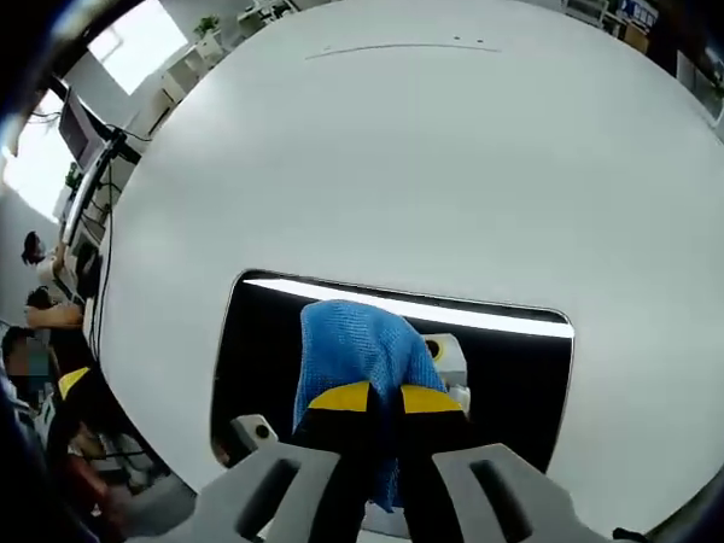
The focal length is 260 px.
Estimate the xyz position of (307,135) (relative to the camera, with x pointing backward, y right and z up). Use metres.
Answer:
(-0.207, -0.051, 0.125)

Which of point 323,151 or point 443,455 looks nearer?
point 443,455

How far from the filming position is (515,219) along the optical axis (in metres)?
0.14

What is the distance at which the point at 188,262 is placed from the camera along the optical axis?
19.5 cm

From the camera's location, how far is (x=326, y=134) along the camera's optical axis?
0.20 m

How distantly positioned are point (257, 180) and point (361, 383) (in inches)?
7.40

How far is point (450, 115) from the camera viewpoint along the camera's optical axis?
181mm

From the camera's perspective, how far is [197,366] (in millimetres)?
161

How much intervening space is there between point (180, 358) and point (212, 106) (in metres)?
0.39

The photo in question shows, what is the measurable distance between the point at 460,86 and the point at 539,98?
9.1 centimetres

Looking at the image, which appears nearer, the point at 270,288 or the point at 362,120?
the point at 270,288

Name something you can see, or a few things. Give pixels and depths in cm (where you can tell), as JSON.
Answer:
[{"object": "mirror", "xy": [514, 375]}, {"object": "white table", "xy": [454, 158], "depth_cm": 16.6}, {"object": "blue cloth", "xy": [351, 345], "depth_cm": 11.0}]

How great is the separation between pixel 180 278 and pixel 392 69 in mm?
315

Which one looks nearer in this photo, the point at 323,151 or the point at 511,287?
the point at 511,287

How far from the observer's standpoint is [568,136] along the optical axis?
151 millimetres

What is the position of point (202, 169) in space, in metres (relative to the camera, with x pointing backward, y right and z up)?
(-0.238, -0.189, 0.119)

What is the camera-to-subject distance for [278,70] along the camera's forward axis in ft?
0.95

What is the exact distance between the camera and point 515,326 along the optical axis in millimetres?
121
